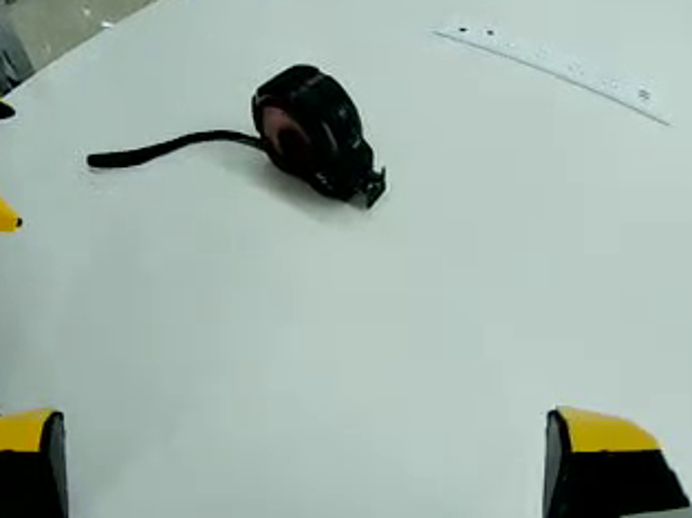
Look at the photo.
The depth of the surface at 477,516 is 21.6 centimetres.
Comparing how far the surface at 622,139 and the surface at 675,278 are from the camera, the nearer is the surface at 675,278.
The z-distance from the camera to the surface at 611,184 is 34.7 centimetres.
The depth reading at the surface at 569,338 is 27.4 centimetres.
